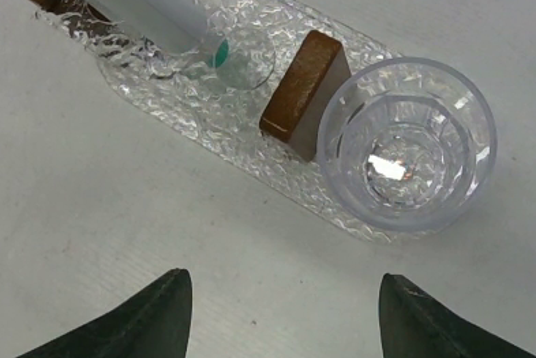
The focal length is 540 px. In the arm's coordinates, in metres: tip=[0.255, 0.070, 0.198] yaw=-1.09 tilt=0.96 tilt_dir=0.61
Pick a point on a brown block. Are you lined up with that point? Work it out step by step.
Brown block: at (318, 69)
Going straight down, the gripper lands at: (344, 273)
Offset right in the picture ~ -0.006 m
Offset up in the picture ~ 0.105 m
Picture right, in the arm's axes = (cos(yaw), sin(yaw)) = (cos(-1.09), sin(-1.09)) = (0.462, -0.887)
Picture up, in the arm's axes = (-sin(yaw), cos(yaw)) = (0.887, 0.462)
Move = offset right * picture right + offset up * picture up = -0.006 * (0.462, -0.887) + 0.105 * (0.887, 0.462) = (0.090, 0.054) m
Target = tip + move = (0.255, 0.070) + (0.090, 0.054) = (0.345, 0.124) m
Length of the move = sqrt(0.090**2 + 0.054**2) = 0.105 m
Lined up (within 0.02 m)? 0.105 >= 0.02, so no
